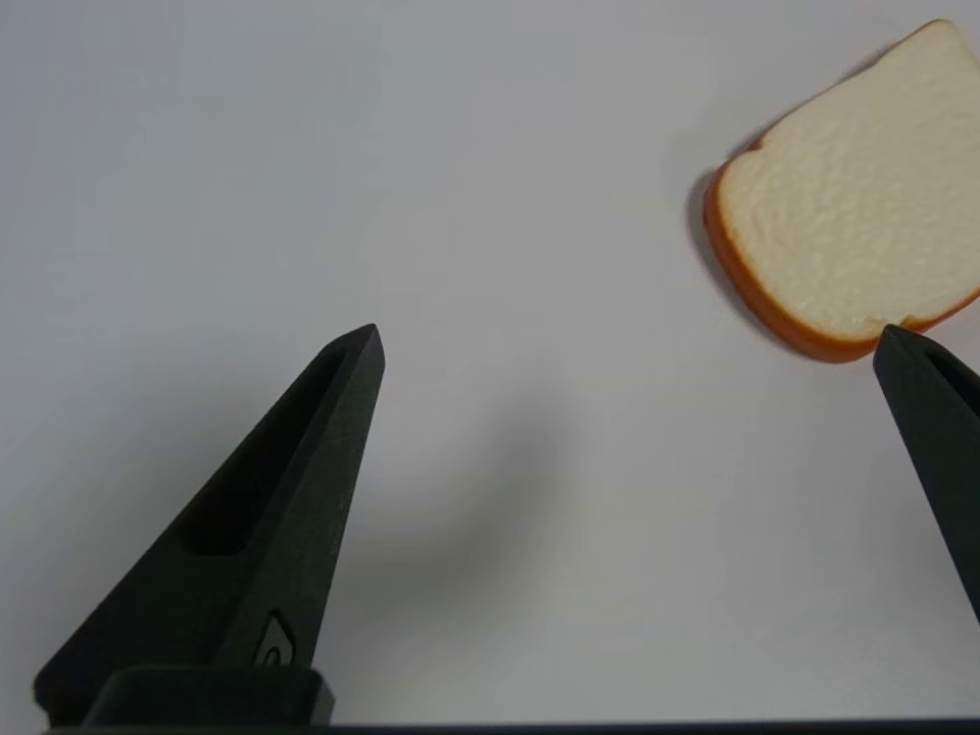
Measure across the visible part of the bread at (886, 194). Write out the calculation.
Actual span ~ 10.5 cm
Endpoints: (820, 92), (961, 308)
Span in the image = sqrt((961 - 820)**2 + (308 - 92)**2) = 258 px
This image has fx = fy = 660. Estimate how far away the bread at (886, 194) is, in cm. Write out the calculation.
Distance = focal length * actual span / span in the image = 660 * 10.5 / 258 = 26.9 cm
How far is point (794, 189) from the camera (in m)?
0.264
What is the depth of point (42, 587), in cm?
27.1
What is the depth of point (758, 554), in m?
0.252
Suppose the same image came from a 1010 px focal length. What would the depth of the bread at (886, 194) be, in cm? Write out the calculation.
Distance = focal length * actual span / span in the image = 1010 * 10.5 / 258 = 41.1 cm
